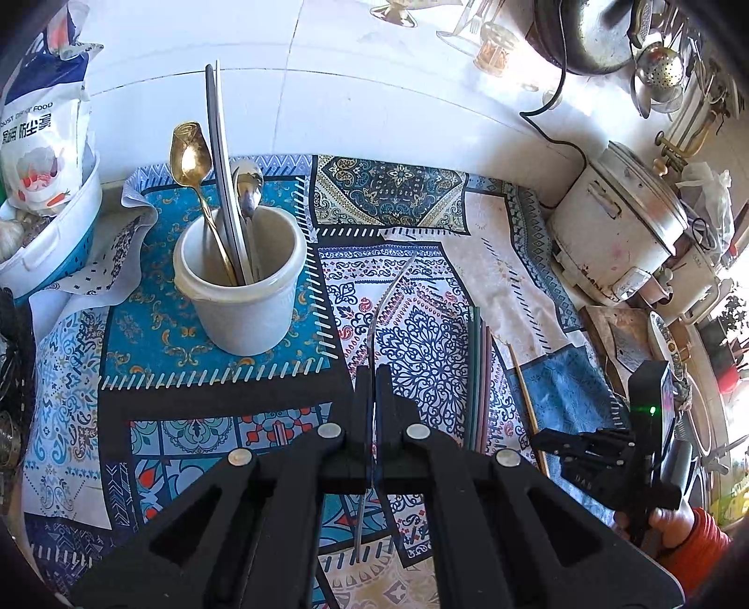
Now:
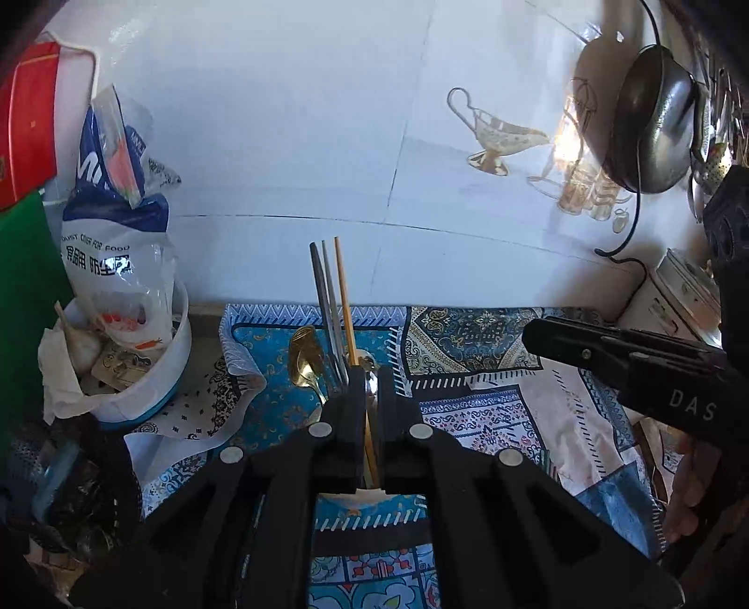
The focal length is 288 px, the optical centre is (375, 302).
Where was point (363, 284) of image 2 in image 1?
[267, 132]
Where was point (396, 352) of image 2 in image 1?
[304, 203]
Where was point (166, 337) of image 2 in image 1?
[74, 189]
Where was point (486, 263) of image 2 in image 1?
[396, 111]
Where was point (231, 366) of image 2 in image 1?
[125, 198]
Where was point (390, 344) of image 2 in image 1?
[297, 196]
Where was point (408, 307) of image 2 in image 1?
[314, 155]
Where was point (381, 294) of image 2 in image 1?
[286, 143]
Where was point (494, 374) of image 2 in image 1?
[412, 229]
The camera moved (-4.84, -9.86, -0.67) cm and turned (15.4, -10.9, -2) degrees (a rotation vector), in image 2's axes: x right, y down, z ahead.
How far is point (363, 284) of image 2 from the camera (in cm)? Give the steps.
Match in image 1: (267, 132)
Lens distortion: too large to triangulate
Depth by eye ~ 35.1 cm
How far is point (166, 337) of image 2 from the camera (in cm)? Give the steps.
Match in image 1: (74, 189)
Lens distortion: too large to triangulate
Depth by eye ~ 21.0 cm
